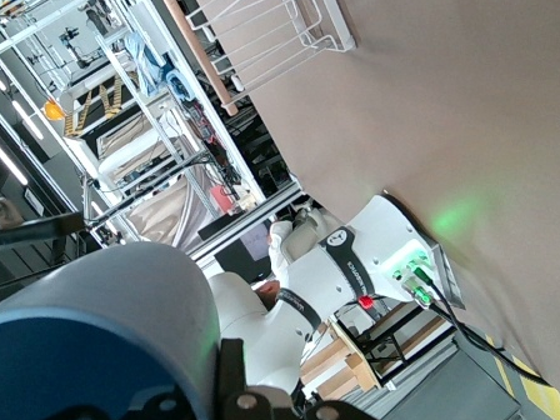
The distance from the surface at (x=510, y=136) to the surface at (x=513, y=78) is 0.077 m.
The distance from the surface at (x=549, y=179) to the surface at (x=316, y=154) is 0.819 m.
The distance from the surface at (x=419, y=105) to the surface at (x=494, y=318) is 0.448 m.
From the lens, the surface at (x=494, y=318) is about 0.880 m away.
